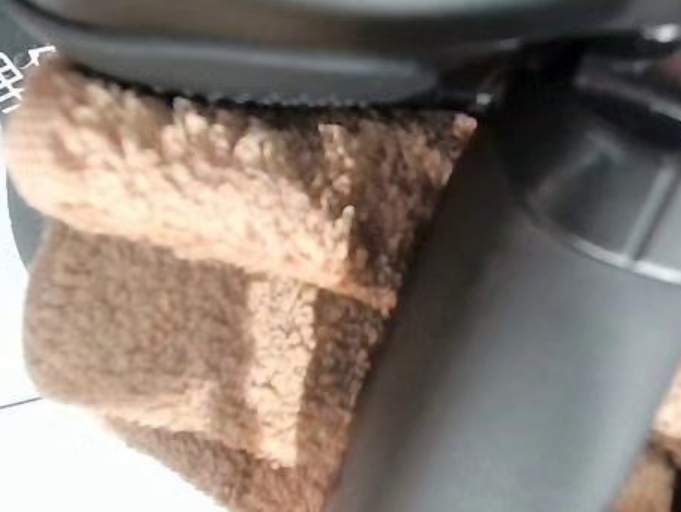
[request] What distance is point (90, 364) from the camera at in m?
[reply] Measured from the camera, point (90, 364) is 0.082 m away.
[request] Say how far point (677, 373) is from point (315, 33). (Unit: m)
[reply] In the real scene, point (677, 373) and point (315, 33) are separated by 0.061 m, point to point.
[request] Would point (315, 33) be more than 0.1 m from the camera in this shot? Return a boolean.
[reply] false
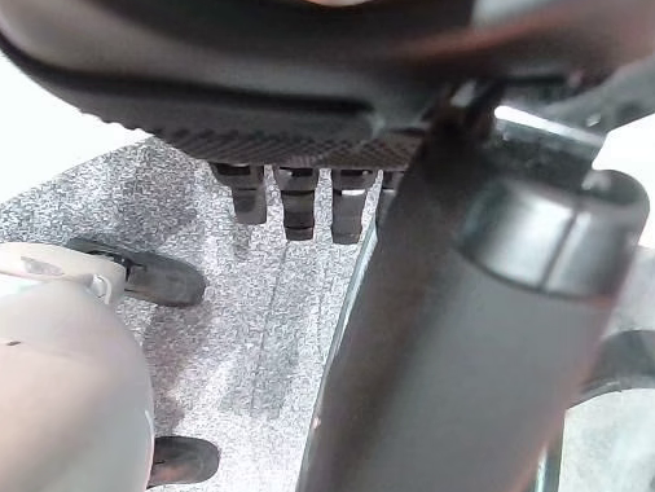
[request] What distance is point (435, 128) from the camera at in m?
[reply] Measured from the camera, point (435, 128) is 0.065 m away.
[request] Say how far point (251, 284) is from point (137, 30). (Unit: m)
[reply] In the real scene, point (251, 284) and point (137, 30) are separated by 0.584 m, point to point.
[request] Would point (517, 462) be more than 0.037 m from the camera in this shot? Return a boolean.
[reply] true
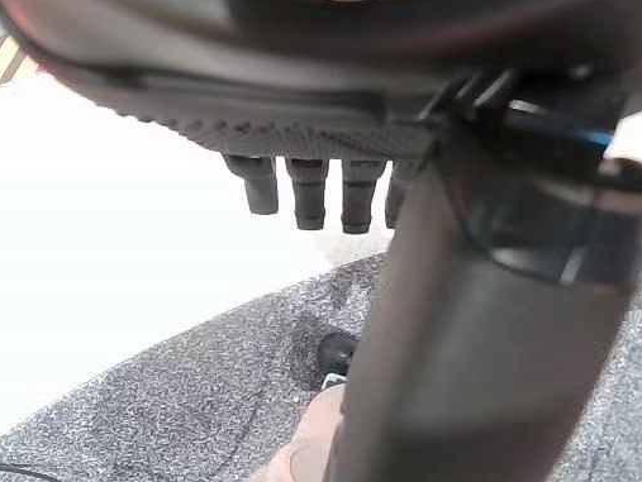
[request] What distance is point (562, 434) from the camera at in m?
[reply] Measured from the camera, point (562, 434) is 0.068 m away.
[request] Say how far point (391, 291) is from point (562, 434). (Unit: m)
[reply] In the real scene, point (391, 291) and point (562, 434) are separated by 0.040 m, point to point.
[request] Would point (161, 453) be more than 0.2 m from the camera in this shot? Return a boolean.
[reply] true
